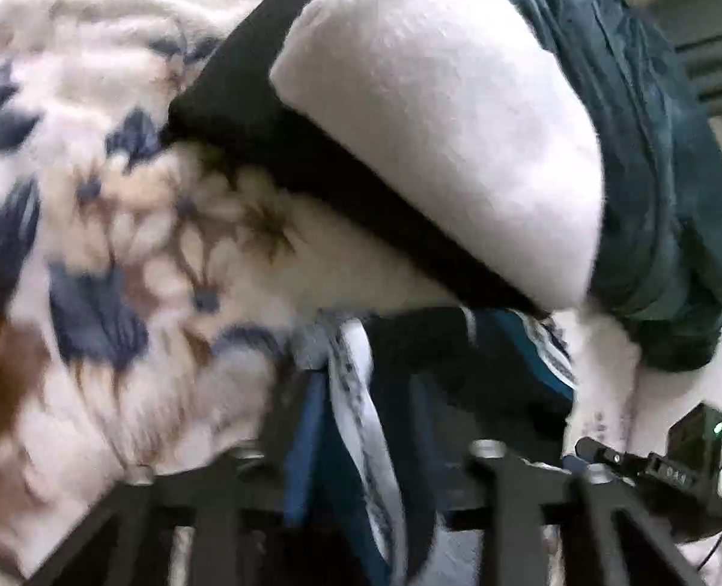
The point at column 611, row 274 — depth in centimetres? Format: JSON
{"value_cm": 37.7}
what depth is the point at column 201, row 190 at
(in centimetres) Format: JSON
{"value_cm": 13.7}
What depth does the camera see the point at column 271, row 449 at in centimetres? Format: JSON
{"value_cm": 7.8}
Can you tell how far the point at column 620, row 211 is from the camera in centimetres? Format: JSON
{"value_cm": 33.5}
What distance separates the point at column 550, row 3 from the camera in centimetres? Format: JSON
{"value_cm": 37.3}
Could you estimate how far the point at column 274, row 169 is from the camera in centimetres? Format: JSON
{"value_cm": 15.9}
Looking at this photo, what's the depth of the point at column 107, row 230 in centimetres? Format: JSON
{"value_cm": 11.0}
